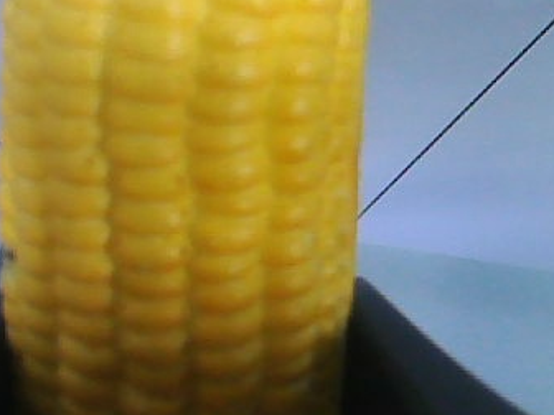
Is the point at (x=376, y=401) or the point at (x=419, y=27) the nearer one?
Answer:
The point at (x=376, y=401)
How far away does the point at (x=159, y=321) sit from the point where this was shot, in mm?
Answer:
85 mm
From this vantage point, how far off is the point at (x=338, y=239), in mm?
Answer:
96 mm
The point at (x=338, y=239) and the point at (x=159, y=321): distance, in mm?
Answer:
24 mm
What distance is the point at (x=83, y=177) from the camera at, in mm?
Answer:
82 mm
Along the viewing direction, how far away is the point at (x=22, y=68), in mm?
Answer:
84 mm
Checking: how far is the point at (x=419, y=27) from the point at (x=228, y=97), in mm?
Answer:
446 mm
